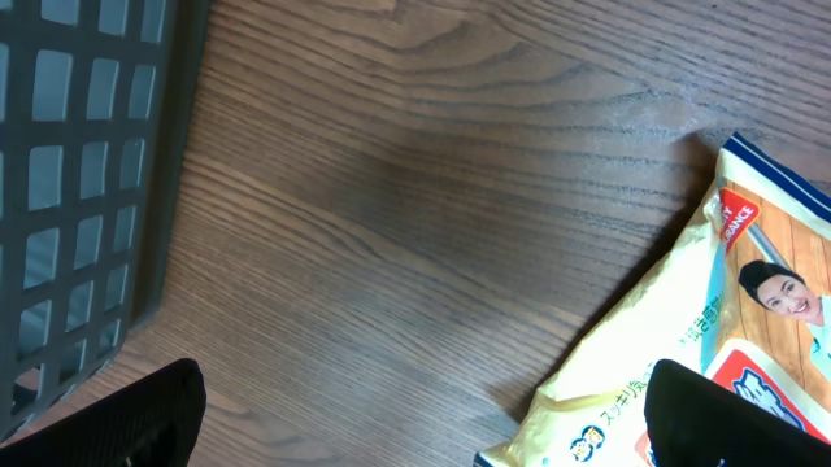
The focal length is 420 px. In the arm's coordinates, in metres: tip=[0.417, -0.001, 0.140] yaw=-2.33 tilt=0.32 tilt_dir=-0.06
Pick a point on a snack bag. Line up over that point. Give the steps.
Snack bag: pixel (725, 310)
Where the gripper would land: (470, 241)
Offset right in the picture: about 0.114 m
Offset up in the picture: about -0.016 m
Picture right, in the arm's axes = (cos(yaw), sin(yaw)) = (cos(-2.33), sin(-2.33)) = (-0.688, -0.725)
Picture up, in the arm's axes = (-sin(yaw), cos(yaw)) = (0.725, -0.688)
Move = offset right * picture right + offset up * picture up = 0.114 * (-0.688, -0.725) + (-0.016) * (0.725, -0.688) = (-0.090, -0.072) m
Goal = tip + move = (0.417, -0.001) + (-0.090, -0.072) = (0.327, -0.073) m
Length of the move = sqrt((-0.090)^2 + (-0.072)^2) = 0.115 m
Already lined up (within 0.02 m)? 0.115 >= 0.02, so no
